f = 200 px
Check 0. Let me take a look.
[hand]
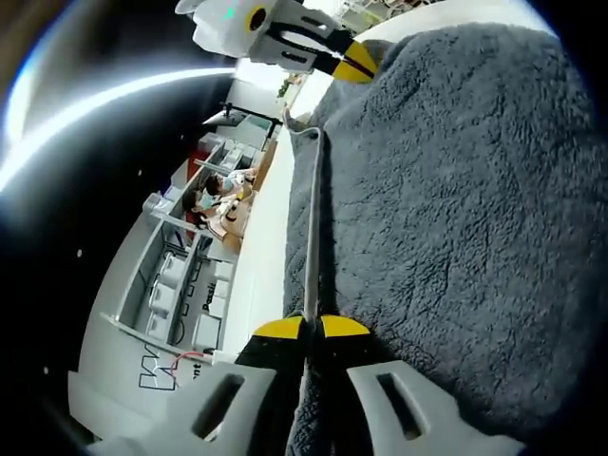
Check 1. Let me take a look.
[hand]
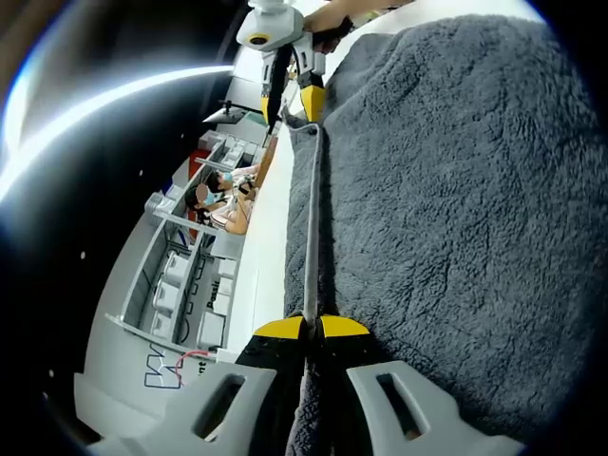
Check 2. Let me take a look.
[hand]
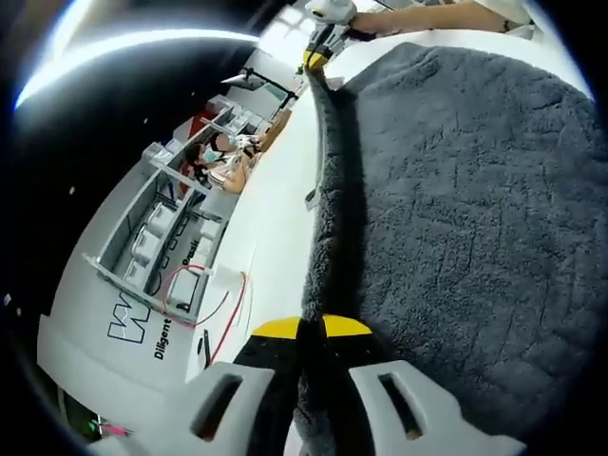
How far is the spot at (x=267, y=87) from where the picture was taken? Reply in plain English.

Somewhere near 168.3 cm.

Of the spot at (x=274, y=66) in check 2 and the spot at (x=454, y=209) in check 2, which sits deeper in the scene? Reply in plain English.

The spot at (x=274, y=66) in check 2 is further.

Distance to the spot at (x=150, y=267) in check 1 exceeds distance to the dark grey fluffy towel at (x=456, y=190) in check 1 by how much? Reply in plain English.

It's 181.4 cm farther away.

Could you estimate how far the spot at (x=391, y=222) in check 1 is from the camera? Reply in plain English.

Somewhere near 9.5 cm.

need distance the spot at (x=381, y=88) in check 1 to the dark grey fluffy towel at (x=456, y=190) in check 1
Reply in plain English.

My estimate is 10.8 cm.

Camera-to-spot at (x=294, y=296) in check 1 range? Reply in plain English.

It's about 14.5 cm away.

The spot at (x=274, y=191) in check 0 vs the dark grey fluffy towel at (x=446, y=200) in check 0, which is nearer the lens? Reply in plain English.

The dark grey fluffy towel at (x=446, y=200) in check 0 is closer.

